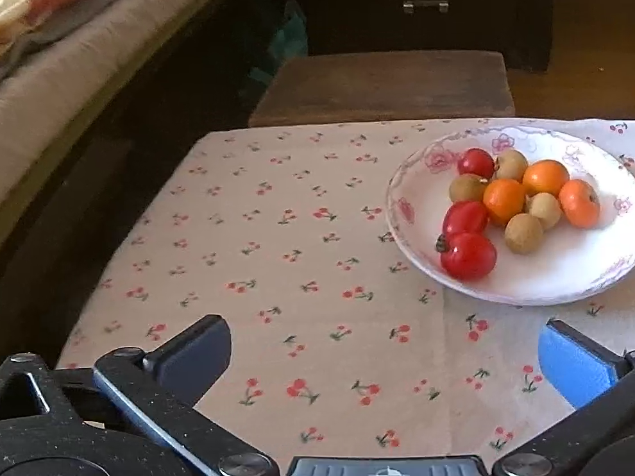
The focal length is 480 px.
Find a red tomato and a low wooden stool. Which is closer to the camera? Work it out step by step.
Red tomato: at (465, 256), depth ≈ 28.9 cm
Low wooden stool: at (358, 85), depth ≈ 52.9 cm
Depths: 28.9 < 52.9
Closer: red tomato
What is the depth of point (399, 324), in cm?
29.3
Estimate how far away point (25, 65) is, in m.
0.301
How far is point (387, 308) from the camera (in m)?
0.304
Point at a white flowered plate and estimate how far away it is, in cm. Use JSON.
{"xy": [576, 265], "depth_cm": 30.7}
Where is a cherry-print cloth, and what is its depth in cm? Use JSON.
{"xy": [355, 357], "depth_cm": 27.7}
